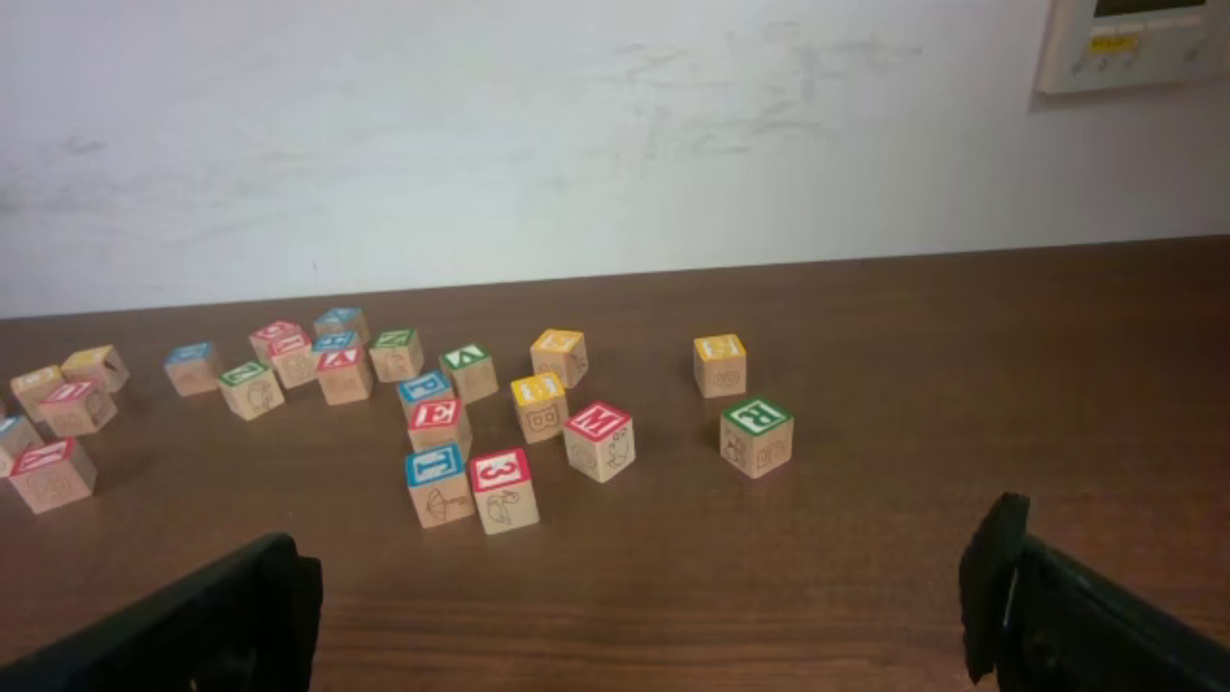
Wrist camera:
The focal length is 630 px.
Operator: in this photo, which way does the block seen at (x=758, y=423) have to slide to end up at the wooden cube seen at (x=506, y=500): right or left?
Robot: left
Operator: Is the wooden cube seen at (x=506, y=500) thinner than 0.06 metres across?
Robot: yes
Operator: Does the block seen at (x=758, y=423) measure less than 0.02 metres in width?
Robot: no
